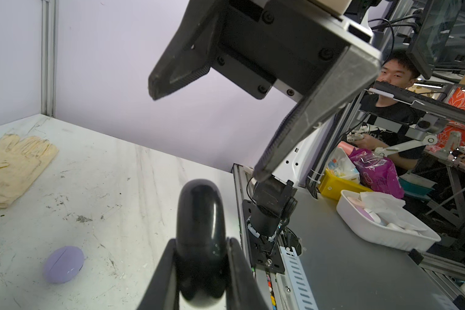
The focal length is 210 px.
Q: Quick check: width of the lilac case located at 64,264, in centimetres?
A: Just about 4.7 centimeters.
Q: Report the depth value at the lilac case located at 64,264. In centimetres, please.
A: Looks like 30.2 centimeters.
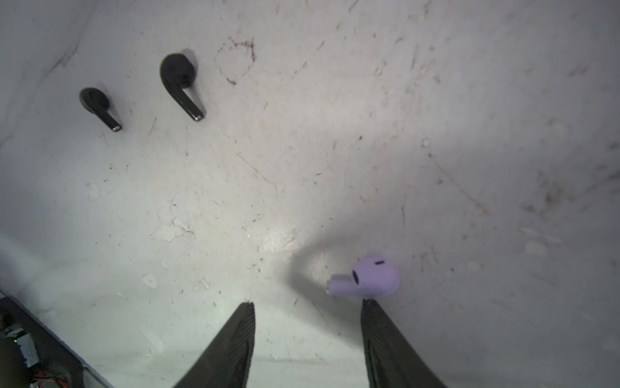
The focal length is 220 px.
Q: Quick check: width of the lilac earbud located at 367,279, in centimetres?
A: Just about 1.5 centimeters.
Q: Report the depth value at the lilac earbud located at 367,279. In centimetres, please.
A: Looks like 8.8 centimeters.
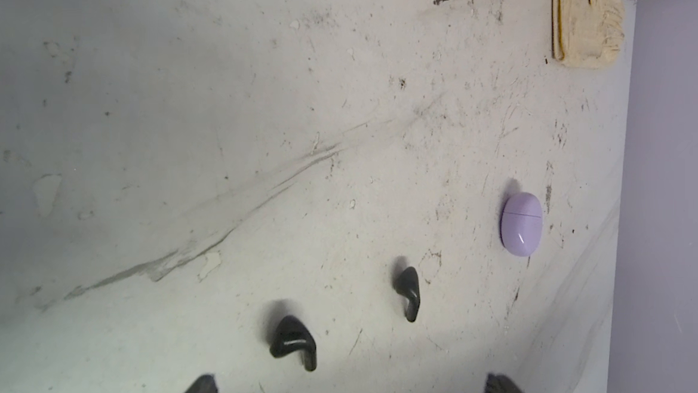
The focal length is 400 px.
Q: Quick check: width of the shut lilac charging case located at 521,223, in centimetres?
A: Just about 3.7 centimeters.
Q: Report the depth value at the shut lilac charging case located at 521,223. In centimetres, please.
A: Looks like 31.9 centimeters.
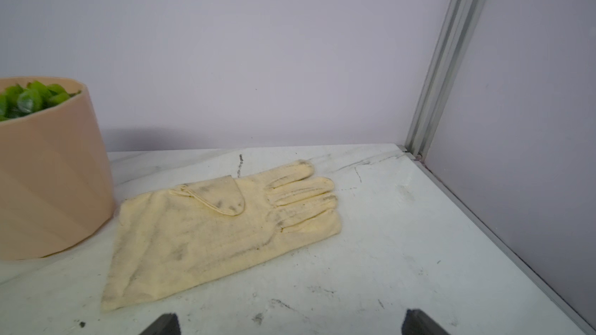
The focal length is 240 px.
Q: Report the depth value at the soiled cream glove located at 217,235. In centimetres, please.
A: Looks like 24.4 centimeters.
